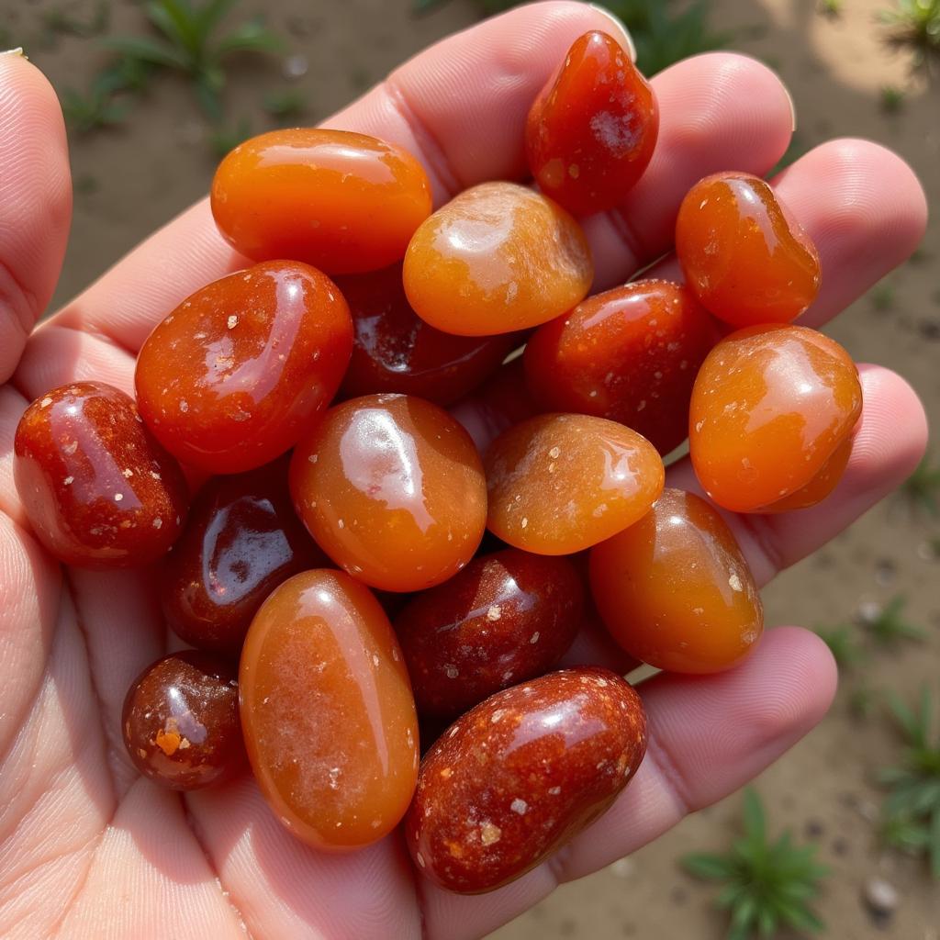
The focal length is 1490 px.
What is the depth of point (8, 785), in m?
0.175
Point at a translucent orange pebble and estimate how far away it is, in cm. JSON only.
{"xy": [320, 199], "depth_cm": 18.2}
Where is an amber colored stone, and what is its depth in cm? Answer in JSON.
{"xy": [329, 711], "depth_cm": 17.1}
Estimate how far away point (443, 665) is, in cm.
18.0
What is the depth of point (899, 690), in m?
0.260
